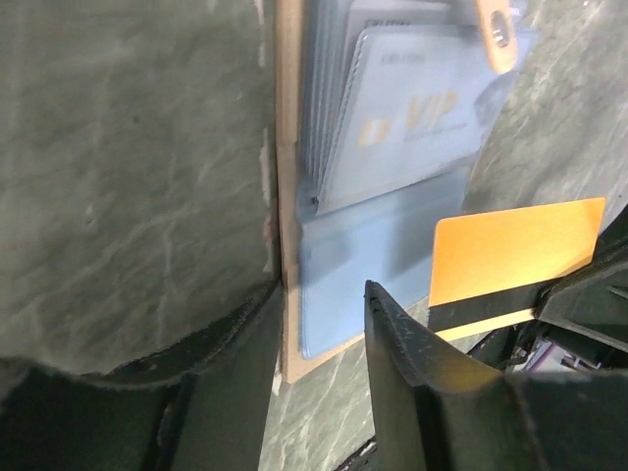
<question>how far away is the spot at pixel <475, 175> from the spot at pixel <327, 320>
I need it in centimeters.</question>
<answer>11.4cm</answer>
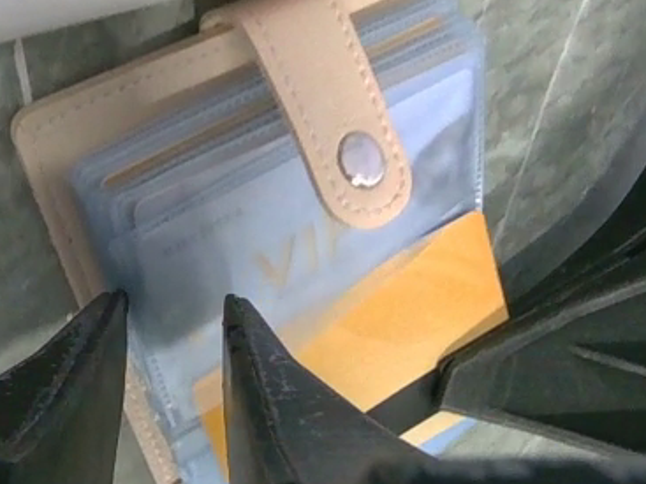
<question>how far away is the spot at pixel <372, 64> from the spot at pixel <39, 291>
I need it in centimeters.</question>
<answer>8.2cm</answer>
